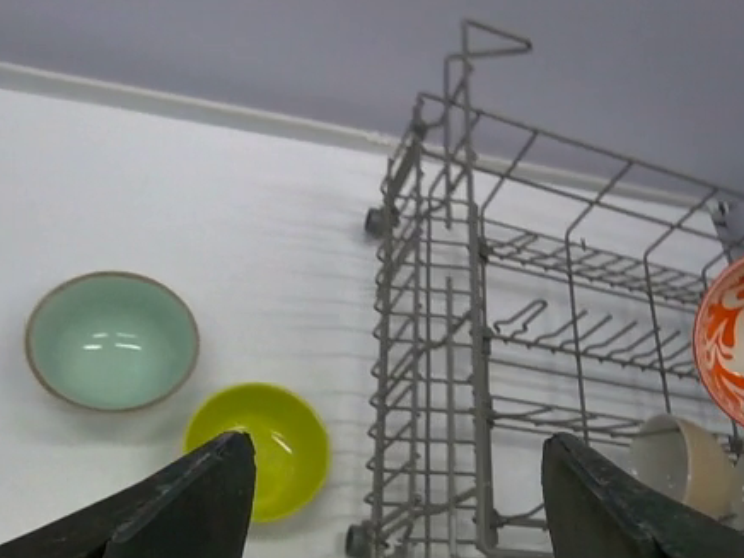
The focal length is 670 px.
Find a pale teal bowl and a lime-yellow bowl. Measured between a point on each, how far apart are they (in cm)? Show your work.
Pale teal bowl: pixel (111, 338), depth: about 53.5 cm
Lime-yellow bowl: pixel (287, 432), depth: about 56.1 cm
Gap across the image: about 15.7 cm
Depth gap = 56.1 - 53.5 = 2.6 cm
Total distance = sqrt(gap across the image^2 + depth gap^2) = sqrt(15.7^2 + 2.6^2) = 15.9 cm
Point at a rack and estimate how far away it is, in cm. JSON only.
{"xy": [536, 297], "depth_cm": 73.9}
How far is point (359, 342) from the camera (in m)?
0.65
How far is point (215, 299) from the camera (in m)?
0.61
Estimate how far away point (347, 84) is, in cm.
71.3
